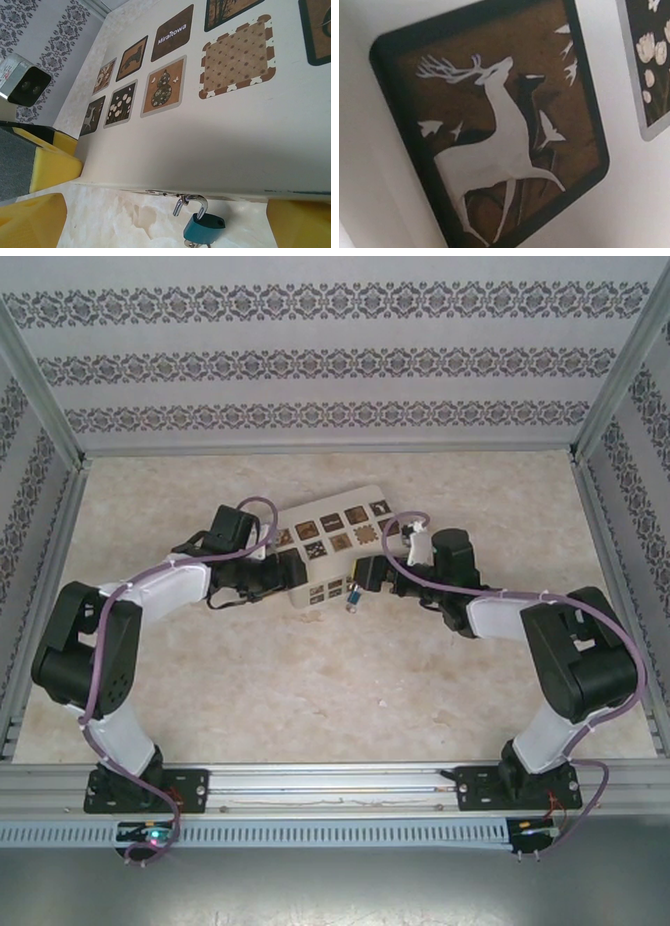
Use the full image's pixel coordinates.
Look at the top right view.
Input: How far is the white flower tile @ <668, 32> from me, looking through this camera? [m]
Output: 0.09 meters
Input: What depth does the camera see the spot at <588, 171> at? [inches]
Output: 3 inches
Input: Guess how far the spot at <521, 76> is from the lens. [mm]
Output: 67 millimeters
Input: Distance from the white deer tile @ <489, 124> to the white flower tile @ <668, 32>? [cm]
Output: 5 centimeters
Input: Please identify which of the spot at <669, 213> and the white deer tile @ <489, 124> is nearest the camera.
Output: the white deer tile @ <489, 124>
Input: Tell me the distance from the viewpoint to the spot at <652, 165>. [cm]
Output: 9 centimeters
